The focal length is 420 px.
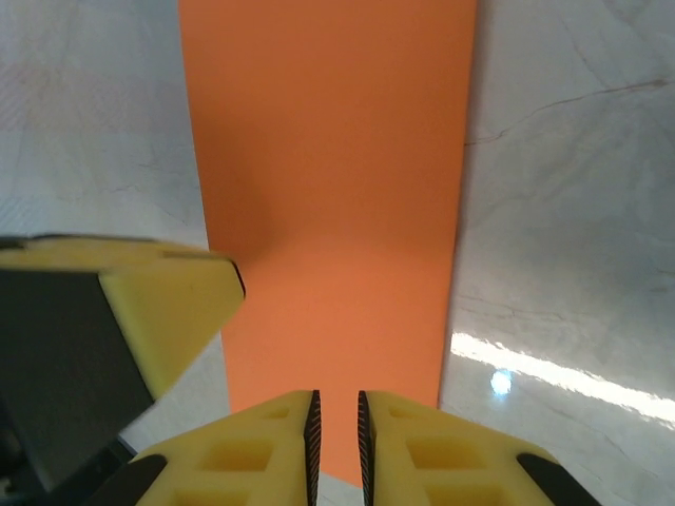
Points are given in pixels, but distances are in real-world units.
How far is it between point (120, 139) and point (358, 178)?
0.188 metres

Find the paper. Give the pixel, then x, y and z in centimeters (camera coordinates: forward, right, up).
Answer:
(333, 200), at (15.2, 0.0, 2.0)

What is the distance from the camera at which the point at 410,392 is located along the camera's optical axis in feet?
0.508

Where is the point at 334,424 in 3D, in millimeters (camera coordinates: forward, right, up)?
(182, 1, -75)

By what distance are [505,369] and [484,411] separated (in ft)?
0.061

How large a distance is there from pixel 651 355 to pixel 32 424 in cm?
15.4

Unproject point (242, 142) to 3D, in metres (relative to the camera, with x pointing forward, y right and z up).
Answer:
(0.170, -0.037, 0.046)

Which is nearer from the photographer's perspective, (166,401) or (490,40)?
(490,40)

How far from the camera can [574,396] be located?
12.0cm

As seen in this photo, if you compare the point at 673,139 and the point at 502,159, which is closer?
the point at 673,139

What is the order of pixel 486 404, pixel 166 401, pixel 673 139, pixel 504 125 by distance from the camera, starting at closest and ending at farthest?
pixel 673 139 → pixel 504 125 → pixel 486 404 → pixel 166 401

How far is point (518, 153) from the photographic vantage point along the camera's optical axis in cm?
11.6

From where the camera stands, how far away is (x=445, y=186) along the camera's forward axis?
13.0 centimetres

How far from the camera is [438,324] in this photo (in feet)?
0.468

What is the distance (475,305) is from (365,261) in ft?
0.135

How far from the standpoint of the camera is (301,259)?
16.6 centimetres

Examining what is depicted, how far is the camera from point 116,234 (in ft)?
0.962

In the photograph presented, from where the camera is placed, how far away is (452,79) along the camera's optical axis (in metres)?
0.122
